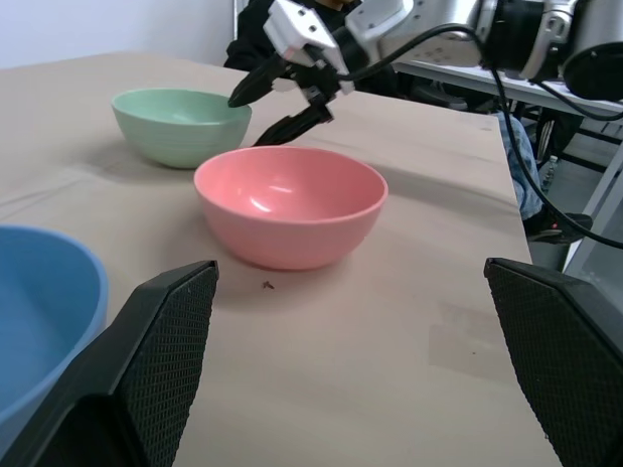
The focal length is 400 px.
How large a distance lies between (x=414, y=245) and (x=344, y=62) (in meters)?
0.17

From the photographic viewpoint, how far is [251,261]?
0.27 metres

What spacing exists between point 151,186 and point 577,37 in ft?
1.26

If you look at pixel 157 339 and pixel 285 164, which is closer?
pixel 157 339

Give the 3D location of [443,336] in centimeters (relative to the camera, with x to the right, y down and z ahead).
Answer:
(8.3, 6.5, 24.7)

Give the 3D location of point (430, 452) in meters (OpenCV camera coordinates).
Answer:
(0.055, 0.102, 0.181)

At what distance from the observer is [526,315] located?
0.272 ft

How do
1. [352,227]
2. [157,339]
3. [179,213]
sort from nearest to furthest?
[157,339], [352,227], [179,213]

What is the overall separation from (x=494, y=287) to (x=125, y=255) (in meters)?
0.25

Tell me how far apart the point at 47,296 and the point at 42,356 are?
33 mm

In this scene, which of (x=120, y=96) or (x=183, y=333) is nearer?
(x=183, y=333)

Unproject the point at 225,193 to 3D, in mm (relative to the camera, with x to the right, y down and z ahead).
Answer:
(-65, -30, 304)

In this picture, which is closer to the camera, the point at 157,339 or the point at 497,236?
the point at 157,339

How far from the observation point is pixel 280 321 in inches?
9.47

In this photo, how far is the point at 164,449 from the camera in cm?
6.8

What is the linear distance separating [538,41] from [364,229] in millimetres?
234

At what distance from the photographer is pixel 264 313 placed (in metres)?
0.24

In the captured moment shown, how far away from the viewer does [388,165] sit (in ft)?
1.55

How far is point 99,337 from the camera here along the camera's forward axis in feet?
0.21

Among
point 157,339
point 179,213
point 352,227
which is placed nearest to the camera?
point 157,339

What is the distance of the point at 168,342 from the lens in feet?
0.23

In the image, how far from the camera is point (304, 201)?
0.34m

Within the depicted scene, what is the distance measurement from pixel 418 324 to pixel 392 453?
0.09 meters
